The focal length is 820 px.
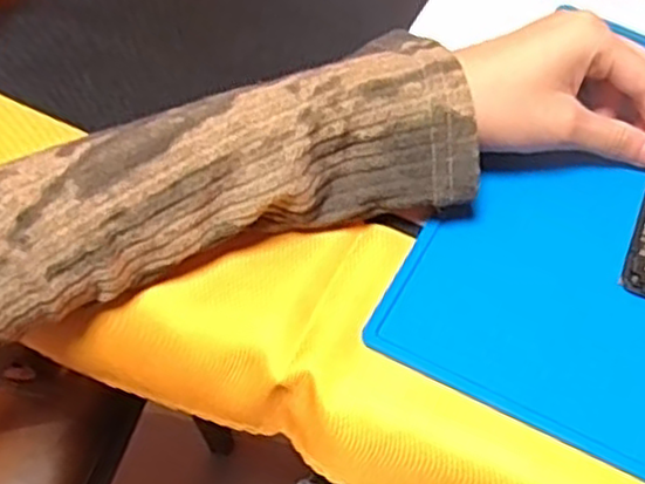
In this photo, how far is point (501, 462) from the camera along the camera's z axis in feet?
1.04

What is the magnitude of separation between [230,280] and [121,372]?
0.208 feet

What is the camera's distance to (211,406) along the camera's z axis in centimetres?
36.2

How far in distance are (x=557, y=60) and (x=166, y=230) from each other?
0.585 ft

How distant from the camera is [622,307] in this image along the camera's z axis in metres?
0.35

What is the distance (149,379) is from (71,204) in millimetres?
87

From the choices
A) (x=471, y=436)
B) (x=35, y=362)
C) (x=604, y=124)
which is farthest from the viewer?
(x=35, y=362)

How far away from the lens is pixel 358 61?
347 millimetres

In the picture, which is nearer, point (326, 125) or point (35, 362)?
point (326, 125)

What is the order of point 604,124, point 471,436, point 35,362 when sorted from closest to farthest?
point 471,436 < point 604,124 < point 35,362

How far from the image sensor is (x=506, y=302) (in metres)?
0.36

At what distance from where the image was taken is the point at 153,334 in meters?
0.35

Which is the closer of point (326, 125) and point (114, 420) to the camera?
point (326, 125)

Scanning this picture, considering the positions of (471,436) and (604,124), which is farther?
(604,124)

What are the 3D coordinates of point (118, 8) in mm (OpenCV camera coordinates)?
(-102, -119, 447)

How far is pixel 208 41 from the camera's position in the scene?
44.5 centimetres

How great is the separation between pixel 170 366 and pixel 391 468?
104 mm

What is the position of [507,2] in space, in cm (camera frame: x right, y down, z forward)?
(10.2, -13.1, 44.7)

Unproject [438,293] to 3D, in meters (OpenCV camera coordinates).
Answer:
(0.051, 0.023, 0.353)

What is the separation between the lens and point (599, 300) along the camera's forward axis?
0.35 m

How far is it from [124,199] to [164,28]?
5.92 inches

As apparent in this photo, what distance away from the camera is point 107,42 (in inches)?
17.17

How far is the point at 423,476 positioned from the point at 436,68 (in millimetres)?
168
